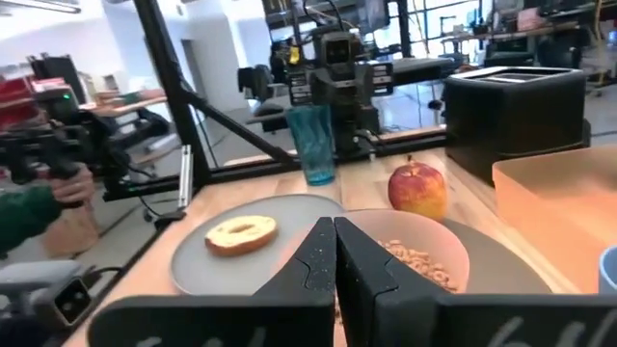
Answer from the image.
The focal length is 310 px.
[request] To find the apple in a copy of this photo rotated 180 degrees, should you look on the left or right?
A: left
B: right
[reply] A
[request] If a hand at the photo's centre reaches for the box at (555, 188), does it go right or left?
A: right
B: left
[reply] A
[request] Suppose the robot is aiming for the bagel but is positioned above the apple by mistake. To fix this, should it move left or right?
A: right
B: left
[reply] B
[request] If a hook dragged the box at (555, 188) horizontally until it lined up with the picture's centre, would it move left or right?
A: left
B: right
[reply] A
